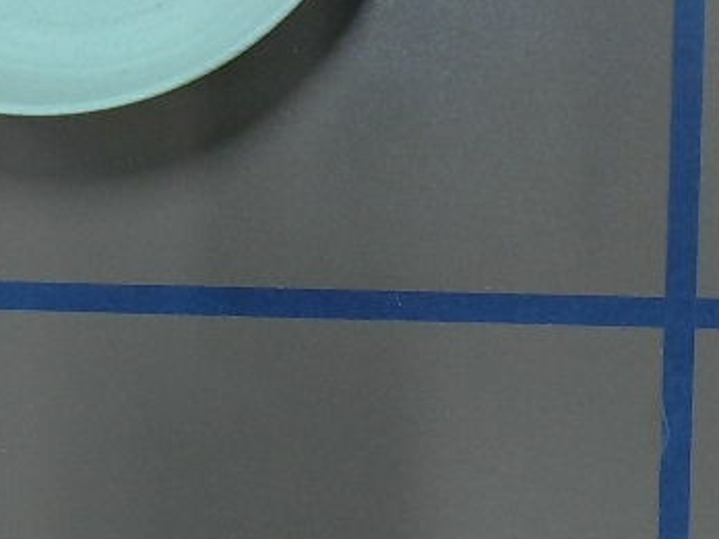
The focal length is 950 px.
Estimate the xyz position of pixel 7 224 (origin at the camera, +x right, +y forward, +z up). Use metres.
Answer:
(-0.124, 0.340, 0.016)

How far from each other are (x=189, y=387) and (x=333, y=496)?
6.3cm

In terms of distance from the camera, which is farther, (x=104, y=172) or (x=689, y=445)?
(x=104, y=172)

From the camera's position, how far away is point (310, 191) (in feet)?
1.087

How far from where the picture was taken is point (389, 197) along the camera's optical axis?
1.079 feet

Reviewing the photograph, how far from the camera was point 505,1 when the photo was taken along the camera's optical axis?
0.331 m

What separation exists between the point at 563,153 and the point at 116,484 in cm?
19.1

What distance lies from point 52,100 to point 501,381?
6.82 inches

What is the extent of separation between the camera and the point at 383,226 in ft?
1.078

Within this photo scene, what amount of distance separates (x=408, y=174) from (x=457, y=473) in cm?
10.4

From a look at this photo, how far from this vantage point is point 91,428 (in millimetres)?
331

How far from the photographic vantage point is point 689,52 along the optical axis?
1.065ft

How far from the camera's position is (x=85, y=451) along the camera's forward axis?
331 mm

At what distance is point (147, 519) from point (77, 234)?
103mm

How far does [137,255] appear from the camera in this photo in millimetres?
335

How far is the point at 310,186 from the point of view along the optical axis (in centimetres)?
33.2

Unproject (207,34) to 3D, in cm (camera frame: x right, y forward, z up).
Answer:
(-5.0, 32.2, 7.7)

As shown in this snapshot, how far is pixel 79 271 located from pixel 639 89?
0.202 m

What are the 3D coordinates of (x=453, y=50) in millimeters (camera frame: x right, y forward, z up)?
(32, 331, 74)
